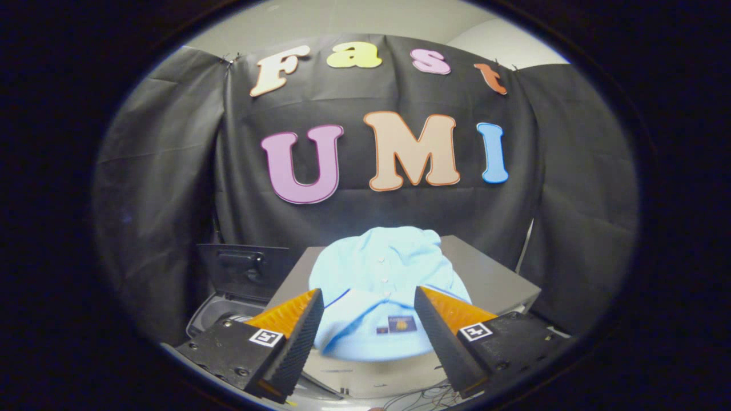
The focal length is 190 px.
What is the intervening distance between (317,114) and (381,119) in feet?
0.720

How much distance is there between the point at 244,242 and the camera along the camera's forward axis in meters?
0.652

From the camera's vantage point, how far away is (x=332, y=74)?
50.6 centimetres

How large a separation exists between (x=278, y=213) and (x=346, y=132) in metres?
0.418

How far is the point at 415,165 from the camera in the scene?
23.11 inches

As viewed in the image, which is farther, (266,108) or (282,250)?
(266,108)

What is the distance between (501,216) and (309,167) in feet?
2.551

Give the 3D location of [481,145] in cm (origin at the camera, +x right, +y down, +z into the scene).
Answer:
(42.0, -29.4, 58.3)

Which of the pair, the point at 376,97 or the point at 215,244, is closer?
the point at 215,244

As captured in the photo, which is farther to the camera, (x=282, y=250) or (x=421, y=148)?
(x=421, y=148)

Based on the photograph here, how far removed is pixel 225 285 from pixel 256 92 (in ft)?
2.790

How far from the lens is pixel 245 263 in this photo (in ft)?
1.333

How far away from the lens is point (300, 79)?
505mm

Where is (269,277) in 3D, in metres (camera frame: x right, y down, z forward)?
(-0.276, 0.200, 0.427)

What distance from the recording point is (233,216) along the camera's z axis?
61.2cm

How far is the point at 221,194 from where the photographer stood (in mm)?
573

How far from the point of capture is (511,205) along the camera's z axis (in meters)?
0.637
